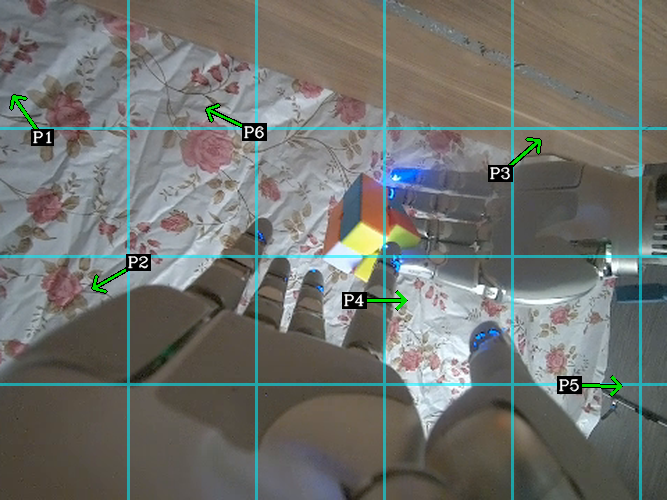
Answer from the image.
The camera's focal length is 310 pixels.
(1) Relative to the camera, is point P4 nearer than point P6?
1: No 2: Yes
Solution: 1
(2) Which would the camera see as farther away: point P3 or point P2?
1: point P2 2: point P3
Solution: 2
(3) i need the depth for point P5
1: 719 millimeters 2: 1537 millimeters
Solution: 2
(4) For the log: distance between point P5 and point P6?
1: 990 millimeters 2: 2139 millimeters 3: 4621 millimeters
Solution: 2
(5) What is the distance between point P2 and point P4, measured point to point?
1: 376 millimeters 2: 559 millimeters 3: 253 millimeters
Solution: 2
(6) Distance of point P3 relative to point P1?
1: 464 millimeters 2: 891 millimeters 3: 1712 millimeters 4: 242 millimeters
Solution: 2
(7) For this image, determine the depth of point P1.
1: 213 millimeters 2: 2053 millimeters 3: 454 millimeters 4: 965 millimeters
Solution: 3
